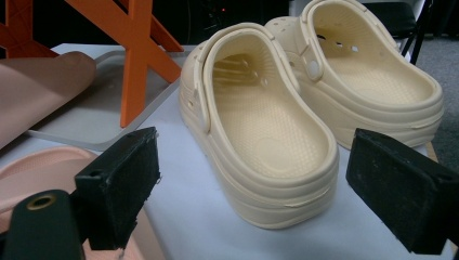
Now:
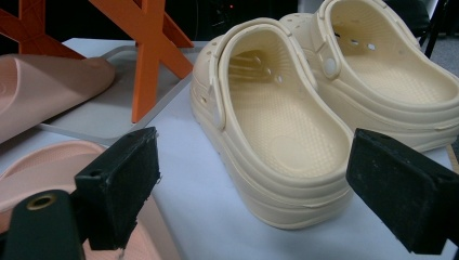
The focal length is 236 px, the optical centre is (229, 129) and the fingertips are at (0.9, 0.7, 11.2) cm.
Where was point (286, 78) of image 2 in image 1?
[270, 81]
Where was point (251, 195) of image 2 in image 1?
[236, 196]
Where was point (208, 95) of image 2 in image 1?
[194, 99]
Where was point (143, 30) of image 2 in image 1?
[129, 35]
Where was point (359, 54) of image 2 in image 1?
[344, 56]
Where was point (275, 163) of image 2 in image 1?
[259, 164]
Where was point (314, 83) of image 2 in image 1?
[296, 86]
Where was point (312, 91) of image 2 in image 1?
[294, 93]
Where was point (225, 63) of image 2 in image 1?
[209, 67]
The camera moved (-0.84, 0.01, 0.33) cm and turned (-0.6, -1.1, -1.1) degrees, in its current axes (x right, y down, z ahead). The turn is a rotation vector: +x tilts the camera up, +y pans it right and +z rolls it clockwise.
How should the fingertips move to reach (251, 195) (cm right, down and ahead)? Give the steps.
Same point in image 1: (236, 196)
Lens distortion: small
Without the rotation = (236, 196) rotated by (0.6, 1.1, 1.1) degrees = (239, 194)
Disparity in x = 239 - 251 = -12 px
Pixels from centre = 239 - 229 = 10 px
Depth = (focal length * move right - pixels from centre * move ahead) / disparity = (236 * (-0.84) - 10 * 0.33) / (-12) = (-198.24 - 3.3) / (-12) = -201.54 / (-12) = 16.8 cm
Right of the camera = (x - centre x) * depth / focal length = (251 - 229) * 16.8 / 236 = 1.6 cm
Down from the camera = (y - centre y) * depth / focal length = (195 - 129) * 16.8 / 236 = 4.7 cm
Offset = (right, down, depth) - fingertips = (1.6, 4.7, 16.8) - (0.9, 0.7, 11.2) = (0.7, 4.0, 5.6) cm
Between the fingers? no
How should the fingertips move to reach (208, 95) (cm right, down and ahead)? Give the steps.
Same point in image 1: (194, 99)
Lens distortion: small
Without the rotation = (194, 99) rotated by (0.6, 1.1, 1.1) degrees = (199, 96)
Disparity in x = 199 - 208 = -9 px, too small to triangulate
Depth by eye ~ 22.6 cm
Right of the camera = (x - centre x) * depth / focal length = (208 - 229) * 22.6 / 236 = -2.0 cm
Down from the camera = (y - centre y) * depth / focal length = (95 - 129) * 22.6 / 236 = -3.3 cm
Offset = (right, down, depth) - fingertips = (-2.0, -3.3, 22.6) - (0.9, 0.7, 11.2) = (-2.9, -4.0, 11.4) cm
Between the fingers? no
